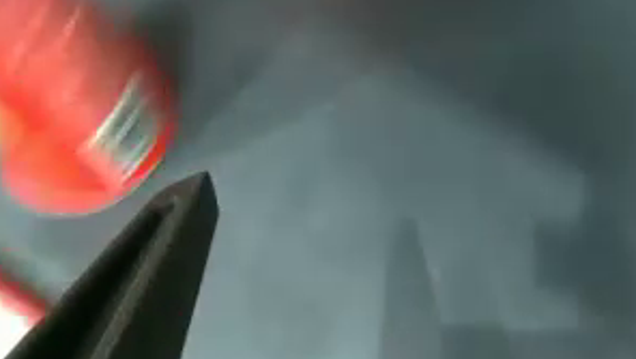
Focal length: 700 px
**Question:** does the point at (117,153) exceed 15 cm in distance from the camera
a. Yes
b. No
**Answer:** a

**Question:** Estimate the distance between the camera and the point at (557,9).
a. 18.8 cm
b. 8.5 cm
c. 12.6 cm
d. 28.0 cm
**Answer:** d

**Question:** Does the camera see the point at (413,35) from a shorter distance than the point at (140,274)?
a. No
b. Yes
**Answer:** a

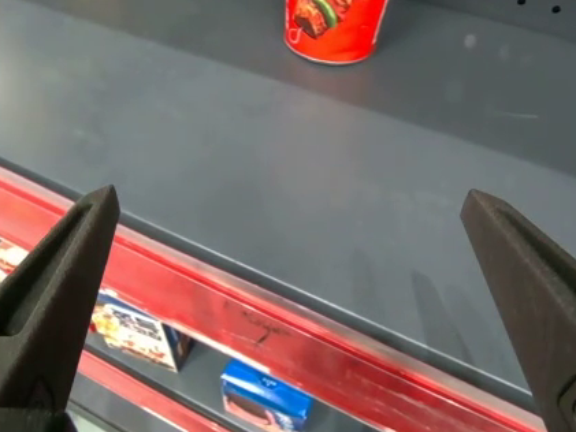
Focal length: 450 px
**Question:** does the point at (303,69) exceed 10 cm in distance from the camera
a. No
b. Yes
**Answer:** b

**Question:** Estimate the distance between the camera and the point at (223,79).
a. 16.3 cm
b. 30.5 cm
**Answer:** b

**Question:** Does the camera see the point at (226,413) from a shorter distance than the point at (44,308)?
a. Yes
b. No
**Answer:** b

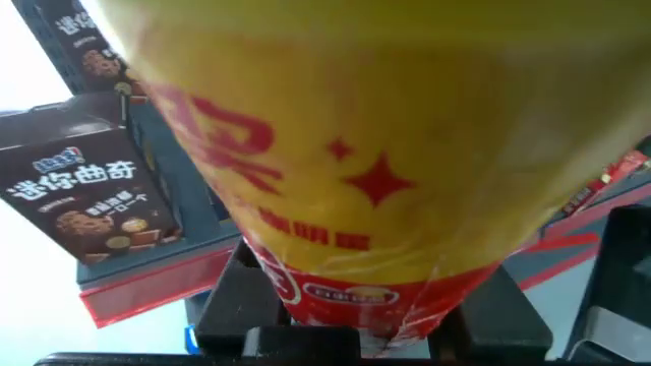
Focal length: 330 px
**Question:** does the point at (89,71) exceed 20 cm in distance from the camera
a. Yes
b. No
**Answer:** a

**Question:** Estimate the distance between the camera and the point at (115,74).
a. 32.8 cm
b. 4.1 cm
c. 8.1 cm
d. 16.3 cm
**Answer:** a

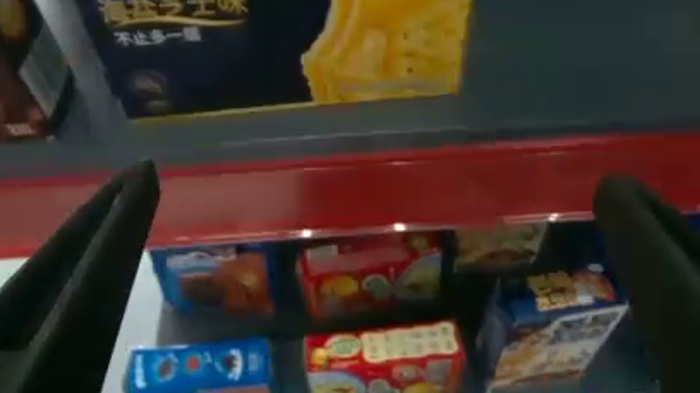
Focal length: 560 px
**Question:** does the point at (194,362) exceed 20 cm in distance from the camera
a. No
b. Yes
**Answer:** b

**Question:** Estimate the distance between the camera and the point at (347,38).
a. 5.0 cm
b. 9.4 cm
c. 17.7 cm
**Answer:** c

